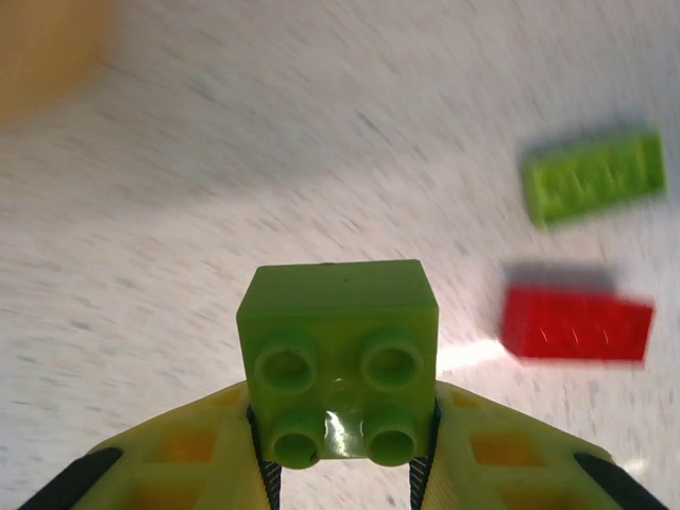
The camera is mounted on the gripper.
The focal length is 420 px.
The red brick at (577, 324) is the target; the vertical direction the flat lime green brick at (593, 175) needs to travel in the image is down.
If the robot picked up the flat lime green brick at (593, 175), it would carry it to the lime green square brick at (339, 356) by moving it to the left in the frame.
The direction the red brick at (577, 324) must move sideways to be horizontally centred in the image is left.
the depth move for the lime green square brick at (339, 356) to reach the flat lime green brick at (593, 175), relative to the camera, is farther
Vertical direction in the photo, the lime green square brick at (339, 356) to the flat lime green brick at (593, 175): up.
